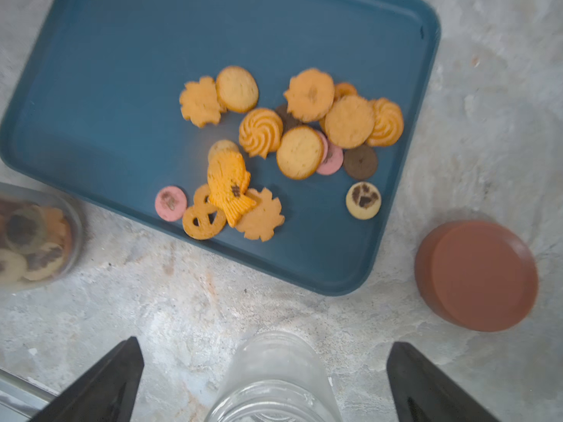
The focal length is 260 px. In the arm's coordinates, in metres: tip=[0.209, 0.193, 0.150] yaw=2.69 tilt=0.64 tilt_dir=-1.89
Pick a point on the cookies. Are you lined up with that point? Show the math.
Cookies: pixel (305, 132)
Spot straight below the gripper: (279, 294)
Offset right in the picture: about 0.023 m
Offset up in the picture: about 0.128 m
Picture right, in the arm's axes = (cos(yaw), sin(yaw)) = (cos(2.69), sin(2.69)) = (-0.900, 0.436)
Picture up, in the arm's axes = (-sin(yaw), cos(yaw)) = (-0.436, -0.900)
Move = offset right * picture right + offset up * picture up = 0.023 * (-0.900, 0.436) + 0.128 * (-0.436, -0.900) = (-0.077, -0.105) m
Goal = tip + move = (0.209, 0.193) + (-0.077, -0.105) = (0.132, 0.088) m
Length of the move = sqrt((-0.077)^2 + (-0.105)^2) = 0.130 m
Lined up (within 0.02 m)? 0.130 >= 0.02, so no
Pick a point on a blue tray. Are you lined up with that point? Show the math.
Blue tray: pixel (98, 81)
Spot straight below the gripper: (279, 294)
Offset right in the picture: about -0.187 m
Offset up in the picture: about 0.195 m
Picture right, in the arm's axes = (cos(yaw), sin(yaw)) = (cos(2.69), sin(2.69)) = (-0.900, 0.436)
Picture up, in the arm's axes = (-sin(yaw), cos(yaw)) = (-0.436, -0.900)
Move = offset right * picture right + offset up * picture up = -0.187 * (-0.900, 0.436) + 0.195 * (-0.436, -0.900) = (0.083, -0.257) m
Goal = tip + move = (0.209, 0.193) + (0.083, -0.257) = (0.292, -0.064) m
Length of the move = sqrt(0.083^2 + (-0.257)^2) = 0.270 m
Lined up (within 0.02 m)? 0.270 >= 0.02, so no
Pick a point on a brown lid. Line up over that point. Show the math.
Brown lid: pixel (477, 277)
Spot straight below the gripper: (279, 294)
Offset right in the picture: about 0.156 m
Offset up in the picture: about 0.019 m
Picture right, in the arm's axes = (cos(yaw), sin(yaw)) = (cos(2.69), sin(2.69)) = (-0.900, 0.436)
Picture up, in the arm's axes = (-sin(yaw), cos(yaw)) = (-0.436, -0.900)
Move = offset right * picture right + offset up * picture up = 0.156 * (-0.900, 0.436) + 0.019 * (-0.436, -0.900) = (-0.149, 0.051) m
Goal = tip + move = (0.209, 0.193) + (-0.149, 0.051) = (0.060, 0.244) m
Length of the move = sqrt((-0.149)^2 + 0.051^2) = 0.157 m
Already lined up (within 0.02 m)? 0.157 >= 0.02, so no
